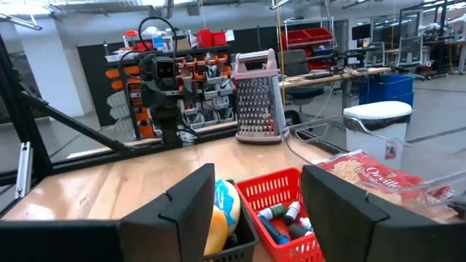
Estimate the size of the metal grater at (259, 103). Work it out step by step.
Physical size ≈ 25.2 cm
Endpoints: (258, 52), (260, 143)
Size in the image = √((260 − 258)² + (143 − 52)²) = 91 px
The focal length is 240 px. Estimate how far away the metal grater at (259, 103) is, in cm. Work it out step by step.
Depth = focal length × physical size ÷ size in the image = 240 × 25.2 ÷ 91 = 66.5 cm
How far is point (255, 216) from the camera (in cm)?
29.7
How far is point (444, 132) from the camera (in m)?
2.559
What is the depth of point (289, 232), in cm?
32.3
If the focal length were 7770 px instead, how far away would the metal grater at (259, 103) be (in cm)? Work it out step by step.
Depth = focal length × physical size ÷ size in the image = 7770 × 25.2 ÷ 91 = 2151.7 cm
